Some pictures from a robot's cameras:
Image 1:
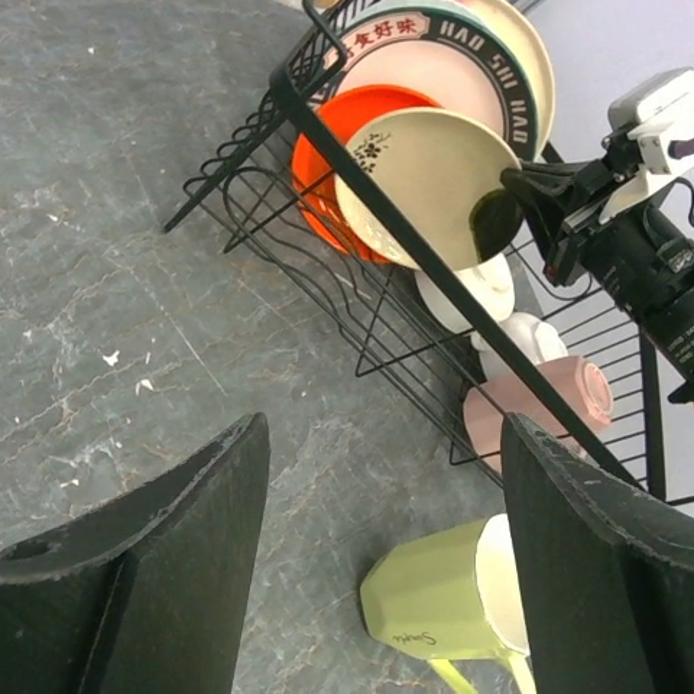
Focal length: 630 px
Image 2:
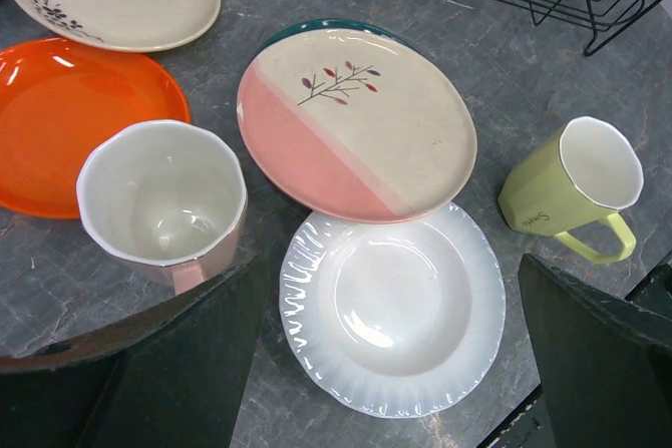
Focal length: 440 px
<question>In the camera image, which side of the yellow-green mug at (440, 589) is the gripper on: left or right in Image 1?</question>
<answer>left</answer>
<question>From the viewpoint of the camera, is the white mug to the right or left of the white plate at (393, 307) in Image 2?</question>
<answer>left</answer>
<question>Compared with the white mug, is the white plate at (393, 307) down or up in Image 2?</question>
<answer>down</answer>
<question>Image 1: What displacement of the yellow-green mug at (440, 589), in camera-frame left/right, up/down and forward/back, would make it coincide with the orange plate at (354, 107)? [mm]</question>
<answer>58 left / 330 up / 111 forward</answer>
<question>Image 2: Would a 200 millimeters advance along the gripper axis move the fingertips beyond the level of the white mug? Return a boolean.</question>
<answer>True</answer>
